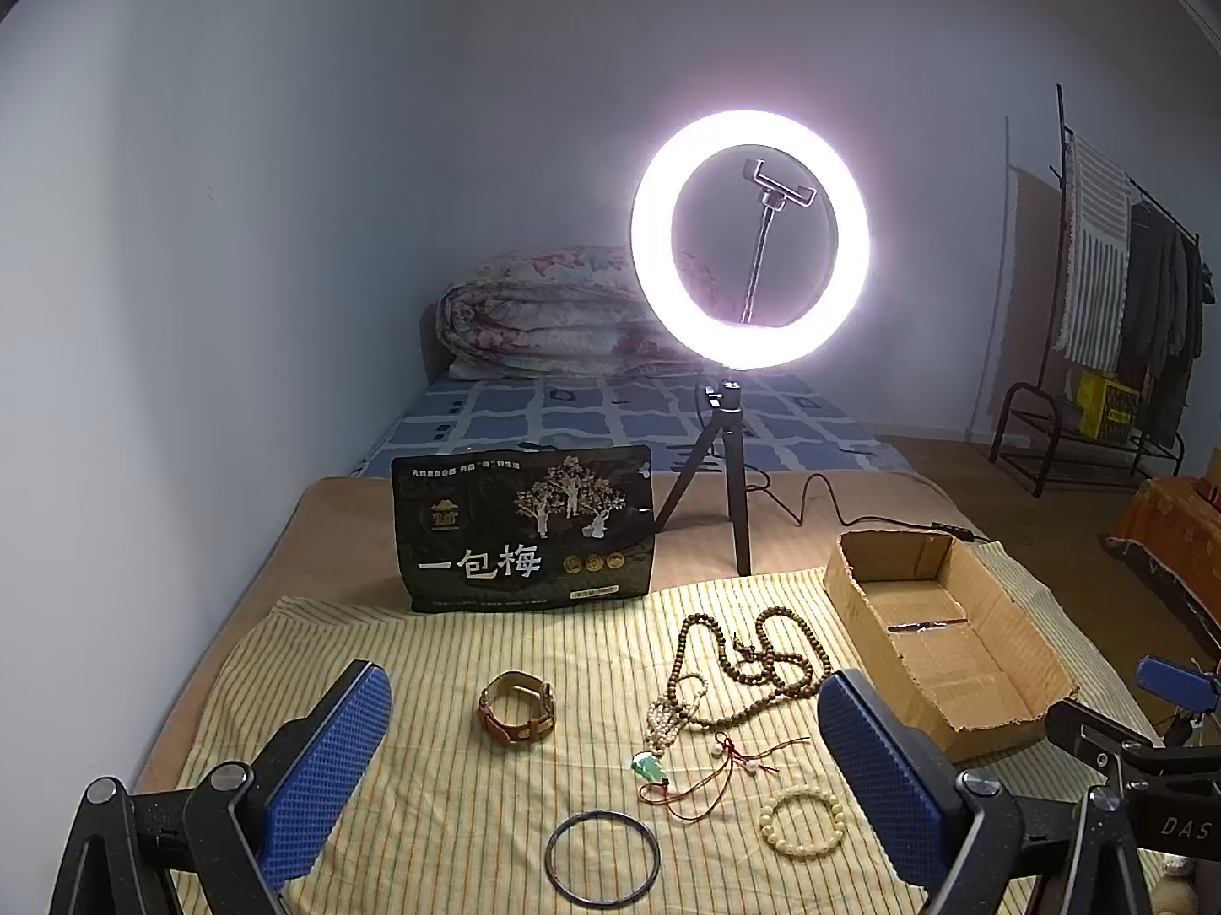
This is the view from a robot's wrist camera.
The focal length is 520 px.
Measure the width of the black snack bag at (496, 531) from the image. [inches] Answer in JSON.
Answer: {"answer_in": 6}
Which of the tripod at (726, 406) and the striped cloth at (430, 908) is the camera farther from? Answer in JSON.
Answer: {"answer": "tripod"}
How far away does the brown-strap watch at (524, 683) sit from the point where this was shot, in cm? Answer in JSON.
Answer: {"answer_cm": 39}
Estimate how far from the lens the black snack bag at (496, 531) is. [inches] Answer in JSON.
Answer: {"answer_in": 18}
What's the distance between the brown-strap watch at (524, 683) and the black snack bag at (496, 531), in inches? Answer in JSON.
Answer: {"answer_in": 5}
